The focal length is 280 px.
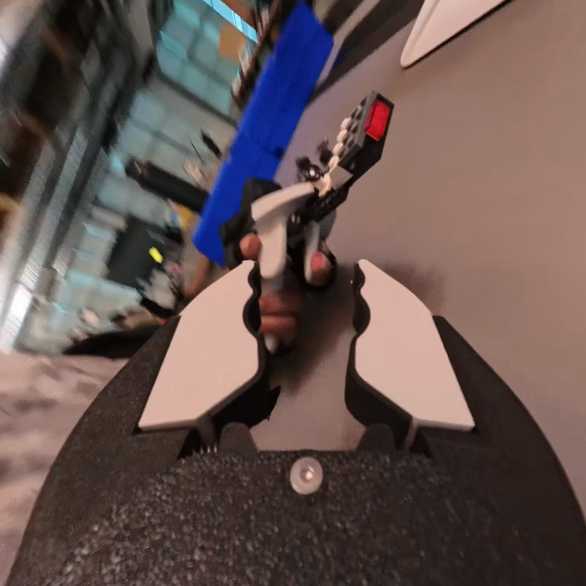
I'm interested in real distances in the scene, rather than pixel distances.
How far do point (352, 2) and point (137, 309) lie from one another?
17.712ft

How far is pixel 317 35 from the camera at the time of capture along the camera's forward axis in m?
0.577

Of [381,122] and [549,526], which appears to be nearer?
[549,526]

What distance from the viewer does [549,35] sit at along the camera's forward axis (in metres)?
0.162

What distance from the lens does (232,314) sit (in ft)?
0.309

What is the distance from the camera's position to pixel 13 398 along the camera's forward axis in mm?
254

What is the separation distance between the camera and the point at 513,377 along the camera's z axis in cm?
12.4

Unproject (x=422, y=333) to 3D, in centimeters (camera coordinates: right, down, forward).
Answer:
(4.0, 1.2, 8.4)

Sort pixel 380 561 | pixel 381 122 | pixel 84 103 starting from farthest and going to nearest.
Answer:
pixel 84 103
pixel 381 122
pixel 380 561

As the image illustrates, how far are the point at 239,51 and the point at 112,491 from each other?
3732 mm

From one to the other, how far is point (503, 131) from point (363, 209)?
0.132m

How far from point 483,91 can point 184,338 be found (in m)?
0.264

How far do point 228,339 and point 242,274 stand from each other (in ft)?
0.123

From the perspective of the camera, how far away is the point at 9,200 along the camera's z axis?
438.4cm

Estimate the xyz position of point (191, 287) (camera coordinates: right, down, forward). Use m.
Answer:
(-0.301, -0.019, 0.842)

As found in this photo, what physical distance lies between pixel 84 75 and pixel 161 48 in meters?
1.445

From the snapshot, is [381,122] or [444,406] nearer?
[444,406]

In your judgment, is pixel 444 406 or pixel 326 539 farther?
pixel 444 406

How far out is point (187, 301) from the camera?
32.06 inches

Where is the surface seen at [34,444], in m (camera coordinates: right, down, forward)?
(-0.197, 0.115, 0.228)

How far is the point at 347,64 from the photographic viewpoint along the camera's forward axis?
1.607 ft

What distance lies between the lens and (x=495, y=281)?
144 mm

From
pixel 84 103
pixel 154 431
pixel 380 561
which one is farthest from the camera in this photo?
pixel 84 103
